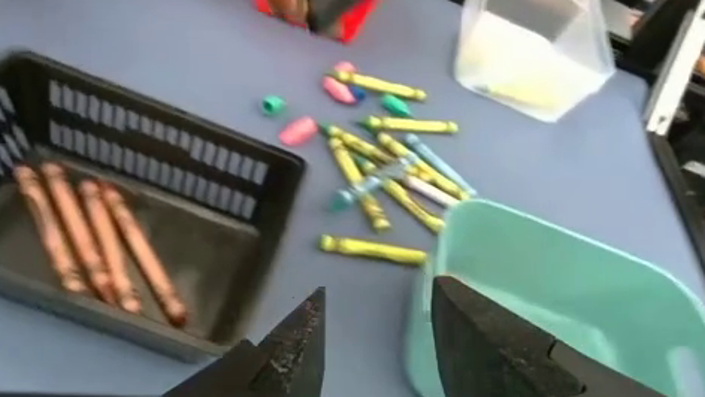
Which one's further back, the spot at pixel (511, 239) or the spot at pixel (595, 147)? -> The spot at pixel (595, 147) is the farther one.
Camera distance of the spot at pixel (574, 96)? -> Roughly 44.4 cm from the viewpoint.
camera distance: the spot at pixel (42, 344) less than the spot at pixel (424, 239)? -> yes
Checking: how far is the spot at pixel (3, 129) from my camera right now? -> 22.5 cm, roughly.
